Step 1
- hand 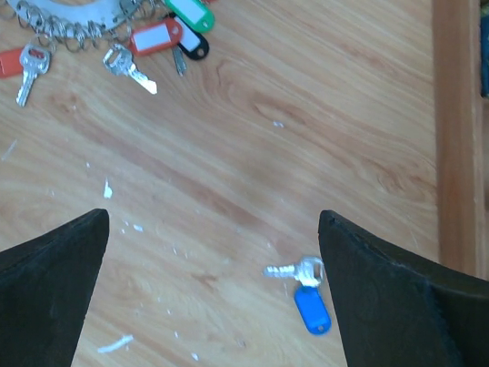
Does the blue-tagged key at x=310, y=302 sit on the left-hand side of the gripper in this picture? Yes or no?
No
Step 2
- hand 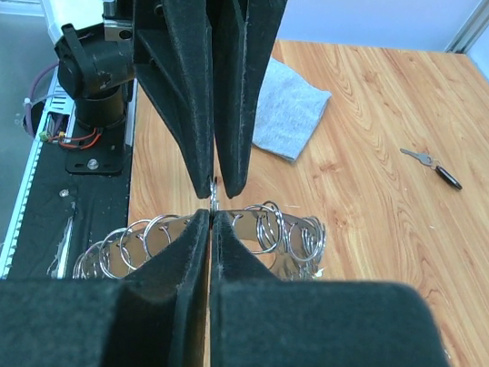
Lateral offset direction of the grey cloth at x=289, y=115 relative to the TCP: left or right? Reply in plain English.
Easy: right.
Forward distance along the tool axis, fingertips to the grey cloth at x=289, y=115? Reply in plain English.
The grey cloth at x=289, y=115: 13.4 in.
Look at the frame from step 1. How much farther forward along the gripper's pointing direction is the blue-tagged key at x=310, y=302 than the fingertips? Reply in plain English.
About 1.2 in along the axis.
